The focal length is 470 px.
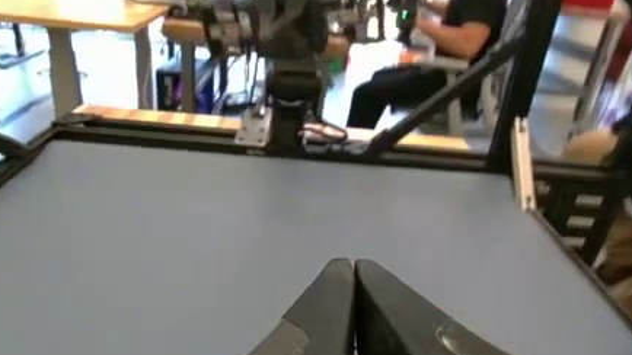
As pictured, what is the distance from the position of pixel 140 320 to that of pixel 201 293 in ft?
0.21

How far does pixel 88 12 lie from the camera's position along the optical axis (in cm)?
173.1

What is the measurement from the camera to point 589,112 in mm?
3034

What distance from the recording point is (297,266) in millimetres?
517

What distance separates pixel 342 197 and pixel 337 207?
31mm

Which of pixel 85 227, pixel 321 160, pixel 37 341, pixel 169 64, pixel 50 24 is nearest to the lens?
pixel 37 341

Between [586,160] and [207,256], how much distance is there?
26.48 inches

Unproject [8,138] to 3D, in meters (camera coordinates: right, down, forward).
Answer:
(-0.428, -0.054, 0.646)

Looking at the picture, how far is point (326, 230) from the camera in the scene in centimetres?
58.5

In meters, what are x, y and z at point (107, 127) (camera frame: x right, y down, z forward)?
(-0.348, -0.083, 0.782)

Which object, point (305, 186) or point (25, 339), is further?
point (305, 186)

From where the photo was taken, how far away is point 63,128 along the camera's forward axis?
75.4cm

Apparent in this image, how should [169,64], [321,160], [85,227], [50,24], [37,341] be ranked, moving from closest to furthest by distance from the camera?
[37,341], [85,227], [321,160], [50,24], [169,64]

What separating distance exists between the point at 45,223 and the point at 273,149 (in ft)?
1.14

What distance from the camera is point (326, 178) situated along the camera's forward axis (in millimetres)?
710

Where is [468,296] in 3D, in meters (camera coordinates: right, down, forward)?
(0.162, 0.126, 0.498)

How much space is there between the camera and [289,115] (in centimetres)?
75.0

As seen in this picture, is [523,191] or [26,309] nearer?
[26,309]

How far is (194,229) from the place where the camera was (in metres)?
0.56

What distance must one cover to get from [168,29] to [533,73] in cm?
149.7

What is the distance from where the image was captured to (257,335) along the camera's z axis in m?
0.42

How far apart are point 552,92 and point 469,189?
9.565 feet

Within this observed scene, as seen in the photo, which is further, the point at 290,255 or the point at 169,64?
the point at 169,64
